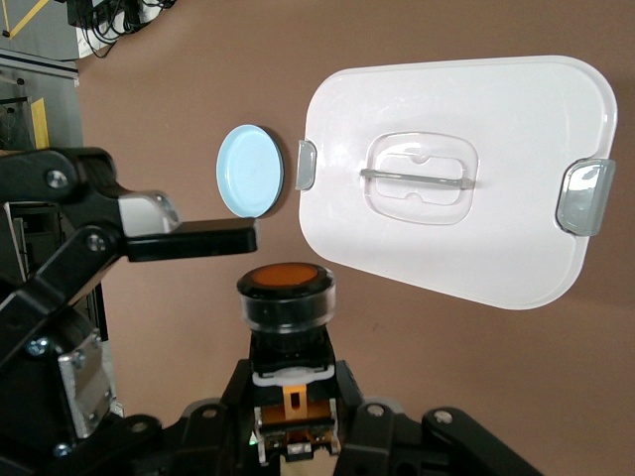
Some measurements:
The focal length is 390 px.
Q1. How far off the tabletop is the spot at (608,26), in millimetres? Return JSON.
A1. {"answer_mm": 0}

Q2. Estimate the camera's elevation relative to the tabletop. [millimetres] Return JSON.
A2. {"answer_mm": 553}

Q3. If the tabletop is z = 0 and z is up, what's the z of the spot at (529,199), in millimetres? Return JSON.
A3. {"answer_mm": 155}

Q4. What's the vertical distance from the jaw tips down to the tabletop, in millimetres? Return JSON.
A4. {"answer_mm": 437}

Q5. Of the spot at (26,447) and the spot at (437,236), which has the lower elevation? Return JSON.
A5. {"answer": "spot at (437,236)"}

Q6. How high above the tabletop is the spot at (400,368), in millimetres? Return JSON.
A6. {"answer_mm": 0}

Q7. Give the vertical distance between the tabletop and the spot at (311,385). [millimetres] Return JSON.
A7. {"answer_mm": 456}

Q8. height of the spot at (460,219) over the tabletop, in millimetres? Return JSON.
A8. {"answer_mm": 153}

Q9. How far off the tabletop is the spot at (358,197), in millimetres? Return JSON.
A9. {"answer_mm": 154}

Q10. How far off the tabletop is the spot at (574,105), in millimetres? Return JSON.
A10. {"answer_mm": 155}

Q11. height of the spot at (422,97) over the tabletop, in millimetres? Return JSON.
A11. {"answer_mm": 155}

